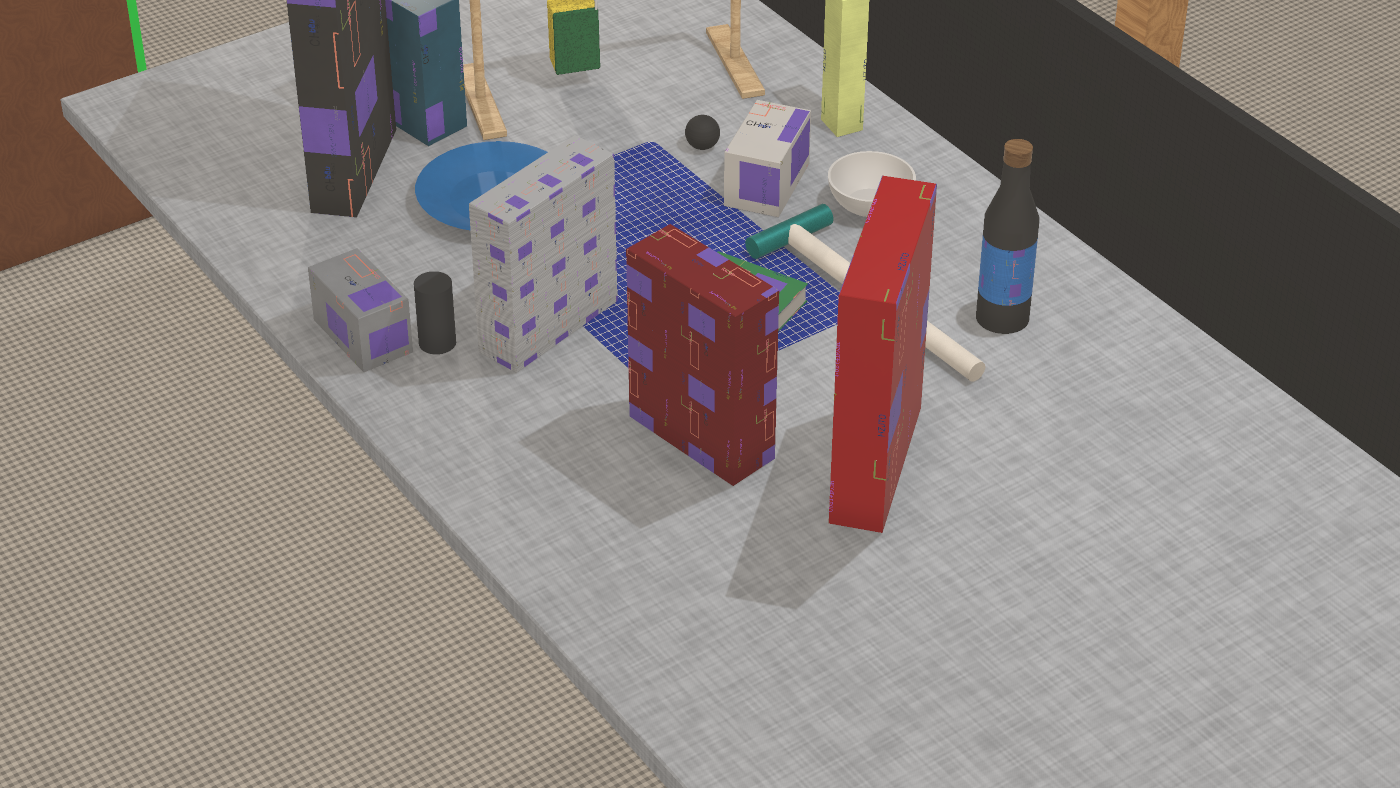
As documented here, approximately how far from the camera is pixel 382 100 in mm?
3167

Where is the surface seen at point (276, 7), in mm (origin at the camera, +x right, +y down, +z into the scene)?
(-811, -740, 5052)

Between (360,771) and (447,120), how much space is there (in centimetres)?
91.5

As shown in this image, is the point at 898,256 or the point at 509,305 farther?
the point at 509,305

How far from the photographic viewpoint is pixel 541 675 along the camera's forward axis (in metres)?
3.69

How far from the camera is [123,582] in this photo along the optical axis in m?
3.83

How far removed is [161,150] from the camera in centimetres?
321.5

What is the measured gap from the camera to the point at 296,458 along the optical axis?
4042 millimetres

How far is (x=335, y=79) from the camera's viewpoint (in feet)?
9.80

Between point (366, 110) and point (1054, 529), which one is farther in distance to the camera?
point (366, 110)

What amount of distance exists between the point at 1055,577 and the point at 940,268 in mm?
519

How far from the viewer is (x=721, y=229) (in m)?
3.09

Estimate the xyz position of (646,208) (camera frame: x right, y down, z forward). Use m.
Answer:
(-0.063, -0.219, 3.123)

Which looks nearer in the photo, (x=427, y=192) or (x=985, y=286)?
(x=985, y=286)

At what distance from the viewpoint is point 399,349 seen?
289.8cm

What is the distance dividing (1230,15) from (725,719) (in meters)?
2.92

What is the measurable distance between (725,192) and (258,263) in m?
0.55
